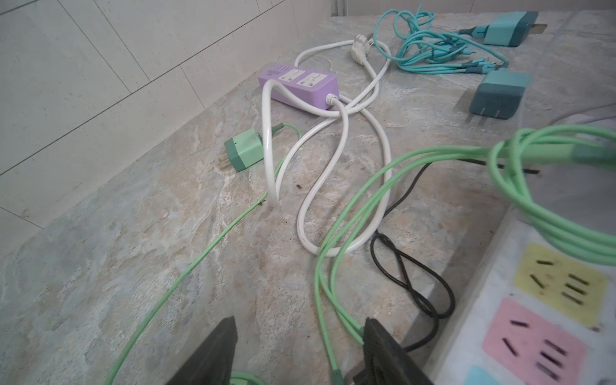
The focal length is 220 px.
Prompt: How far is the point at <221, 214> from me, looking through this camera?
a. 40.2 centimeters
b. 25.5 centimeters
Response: b

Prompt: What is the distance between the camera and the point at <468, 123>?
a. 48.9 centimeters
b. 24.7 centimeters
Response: b

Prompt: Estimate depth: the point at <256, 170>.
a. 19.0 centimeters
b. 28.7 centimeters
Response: b

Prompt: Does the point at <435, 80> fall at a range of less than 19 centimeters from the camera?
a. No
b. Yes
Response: a

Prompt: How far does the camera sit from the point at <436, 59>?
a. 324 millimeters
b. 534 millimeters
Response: a

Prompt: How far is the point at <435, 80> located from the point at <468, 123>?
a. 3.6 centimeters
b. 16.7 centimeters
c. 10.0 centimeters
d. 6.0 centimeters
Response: c

